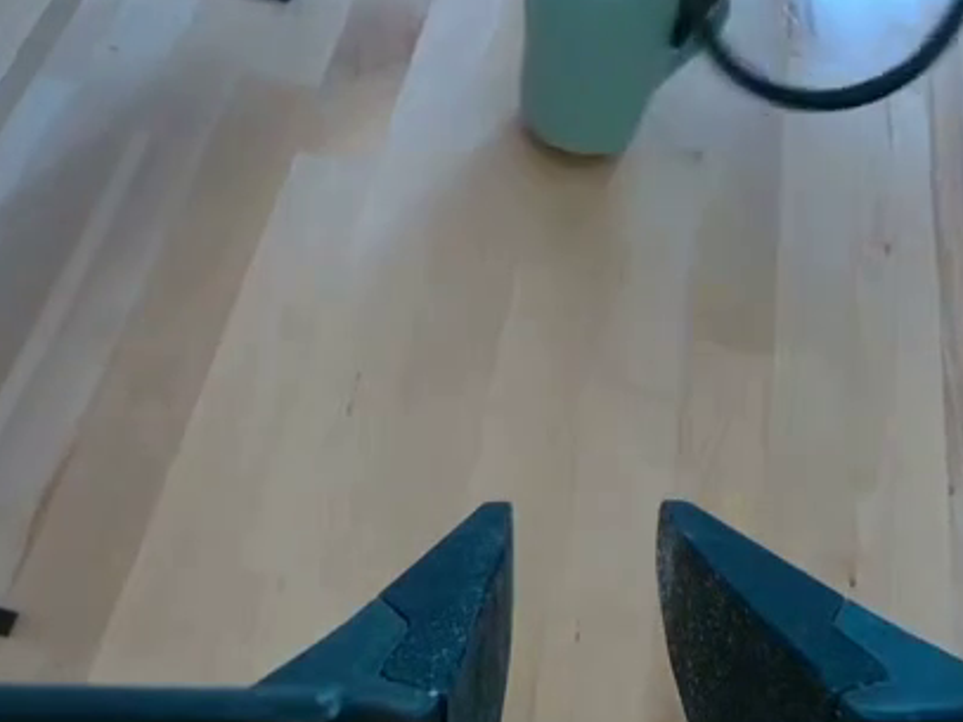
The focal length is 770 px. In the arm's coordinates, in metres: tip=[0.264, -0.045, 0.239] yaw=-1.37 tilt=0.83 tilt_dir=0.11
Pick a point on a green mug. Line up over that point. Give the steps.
Green mug: at (606, 53)
Where the gripper would land: (478, 706)
Offset right in the image ~ 0.051 m
Offset up in the image ~ 0.296 m
Image right, in the arm's axes = (cos(yaw), sin(yaw)) = (cos(-1.37), sin(-1.37)) = (0.199, -0.980)
Image up, in the arm's axes = (-sin(yaw), cos(yaw)) = (0.980, 0.199)
Move = offset right * image right + offset up * image up = 0.051 * (0.199, -0.980) + 0.296 * (0.980, 0.199) = (0.300, 0.009) m
Goal = tip + move = (0.264, -0.045) + (0.300, 0.009) = (0.564, -0.036) m
Distance to move = sqrt(0.300**2 + 0.009**2) = 0.300 m
Lined up before moving (within 0.02 m)? 0.300 >= 0.02, so no
